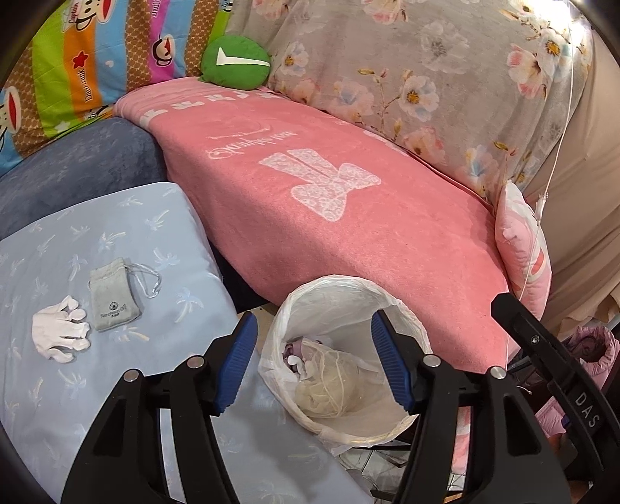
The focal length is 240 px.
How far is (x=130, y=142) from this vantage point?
0.49 meters

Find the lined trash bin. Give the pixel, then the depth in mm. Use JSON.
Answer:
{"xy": [350, 284], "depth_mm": 370}

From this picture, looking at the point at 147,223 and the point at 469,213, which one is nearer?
the point at 147,223

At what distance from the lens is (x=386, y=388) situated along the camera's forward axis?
359mm

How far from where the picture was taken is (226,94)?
0.75 metres

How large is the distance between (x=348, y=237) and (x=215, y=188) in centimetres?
29.4

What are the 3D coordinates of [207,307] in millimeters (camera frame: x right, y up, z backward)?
(-141, -70, -283)

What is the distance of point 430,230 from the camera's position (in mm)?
506

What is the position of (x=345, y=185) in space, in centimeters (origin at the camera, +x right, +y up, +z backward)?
(6.8, 15.1, -51.1)

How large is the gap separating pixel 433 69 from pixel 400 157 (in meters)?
0.38

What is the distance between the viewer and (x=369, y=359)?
0.43 m

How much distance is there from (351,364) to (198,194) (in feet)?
1.66

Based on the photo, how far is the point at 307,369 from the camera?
1.243 ft

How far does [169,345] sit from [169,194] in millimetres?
295

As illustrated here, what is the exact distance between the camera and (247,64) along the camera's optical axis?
82.1cm

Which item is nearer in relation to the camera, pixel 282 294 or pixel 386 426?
pixel 386 426

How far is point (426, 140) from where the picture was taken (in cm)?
76.4

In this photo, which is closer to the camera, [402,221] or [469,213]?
[402,221]
